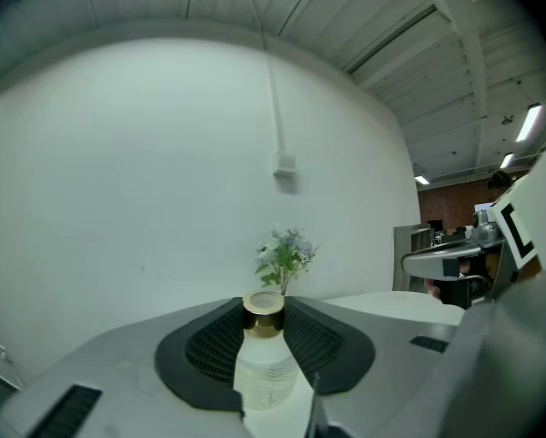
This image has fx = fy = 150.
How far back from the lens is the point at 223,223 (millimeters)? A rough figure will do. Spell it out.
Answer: Four hundred seventy-two millimetres
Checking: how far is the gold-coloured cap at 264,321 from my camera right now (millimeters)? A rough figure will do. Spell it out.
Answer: Ninety-three millimetres
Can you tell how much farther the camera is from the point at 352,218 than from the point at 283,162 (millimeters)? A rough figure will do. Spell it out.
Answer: Two hundred fifteen millimetres
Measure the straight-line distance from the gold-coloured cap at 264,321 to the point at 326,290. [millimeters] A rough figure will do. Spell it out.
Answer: Six hundred fifty-three millimetres
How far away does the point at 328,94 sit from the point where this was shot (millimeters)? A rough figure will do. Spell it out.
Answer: Eight hundred forty-five millimetres
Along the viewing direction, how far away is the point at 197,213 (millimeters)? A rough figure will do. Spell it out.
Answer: Four hundred thirty-eight millimetres
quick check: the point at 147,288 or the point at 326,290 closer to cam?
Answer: The point at 147,288
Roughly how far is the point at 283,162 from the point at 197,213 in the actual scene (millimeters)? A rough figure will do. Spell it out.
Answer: Three hundred fifty-nine millimetres
